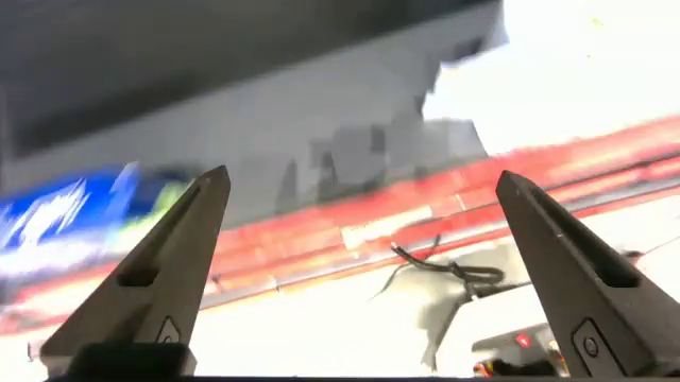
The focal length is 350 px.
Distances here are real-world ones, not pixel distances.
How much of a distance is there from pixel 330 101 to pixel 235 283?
18.9 cm

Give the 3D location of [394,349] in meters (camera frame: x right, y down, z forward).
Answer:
(0.044, 0.134, 0.307)

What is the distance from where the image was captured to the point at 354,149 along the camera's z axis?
1.019 ft

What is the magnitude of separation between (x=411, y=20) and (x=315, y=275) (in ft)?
0.83

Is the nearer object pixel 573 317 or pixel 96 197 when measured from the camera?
pixel 573 317

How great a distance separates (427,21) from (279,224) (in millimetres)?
232

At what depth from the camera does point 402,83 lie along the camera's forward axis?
319mm

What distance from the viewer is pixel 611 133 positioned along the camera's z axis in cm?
28.8

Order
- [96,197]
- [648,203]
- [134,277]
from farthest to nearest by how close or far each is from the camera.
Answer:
[648,203]
[96,197]
[134,277]

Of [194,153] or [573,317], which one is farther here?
[194,153]

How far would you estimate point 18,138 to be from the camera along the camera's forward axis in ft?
1.19

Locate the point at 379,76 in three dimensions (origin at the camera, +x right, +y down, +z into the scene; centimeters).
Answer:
(3.3, -11.1, 32.3)

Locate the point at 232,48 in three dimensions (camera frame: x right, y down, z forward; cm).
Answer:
(-11.3, -15.0, 35.0)

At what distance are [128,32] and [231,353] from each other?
349mm

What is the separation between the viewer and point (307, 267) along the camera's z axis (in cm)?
31.4

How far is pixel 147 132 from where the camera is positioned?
1.133ft

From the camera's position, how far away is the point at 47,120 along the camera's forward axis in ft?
1.20

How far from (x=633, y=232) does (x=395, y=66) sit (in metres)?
0.26

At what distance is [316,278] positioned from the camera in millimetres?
313

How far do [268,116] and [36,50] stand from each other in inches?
11.43

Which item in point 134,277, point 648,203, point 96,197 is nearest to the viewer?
point 134,277

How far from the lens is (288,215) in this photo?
305 millimetres

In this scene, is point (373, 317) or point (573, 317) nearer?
point (573, 317)
